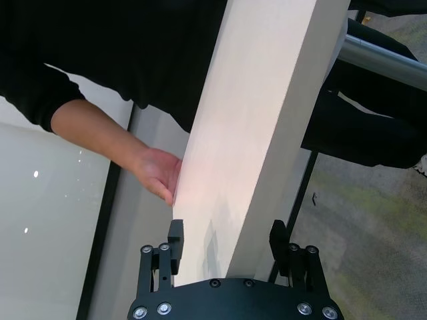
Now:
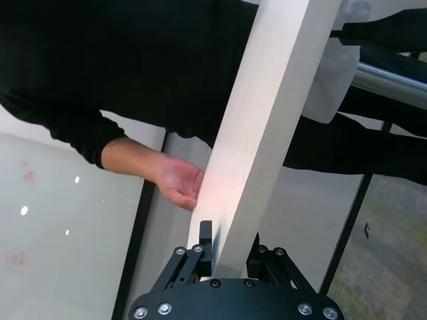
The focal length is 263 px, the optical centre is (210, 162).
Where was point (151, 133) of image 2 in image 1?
[117, 112]
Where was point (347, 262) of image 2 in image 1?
[299, 228]
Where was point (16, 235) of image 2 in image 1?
out of view
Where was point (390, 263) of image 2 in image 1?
[331, 223]
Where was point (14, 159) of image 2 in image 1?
out of view
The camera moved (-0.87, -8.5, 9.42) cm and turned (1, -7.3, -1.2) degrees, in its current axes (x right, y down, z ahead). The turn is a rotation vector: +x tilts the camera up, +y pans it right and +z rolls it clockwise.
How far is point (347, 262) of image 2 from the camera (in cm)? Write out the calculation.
Same point in image 1: (299, 228)
Lens distortion: small
Corrected for the turn = (299, 228) rotated by (-1, 7.3, 1.2) degrees = (337, 239)
Disparity in y = 239 - 262 = -23 px
Pixels from centre = 239 - 162 = 77 px
Depth = (focal length * move down - pixels from centre * move ahead) / disparity = (263 * (-8.5) - 77 * 9.42) / (-23) = (-2235.5 - 725.34) / (-23) = -2960.84 / (-23) = 128.7 cm
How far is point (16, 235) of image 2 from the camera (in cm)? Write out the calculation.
Same point in image 1: out of view, so can't triangulate
Depth ≈ 124.8 cm
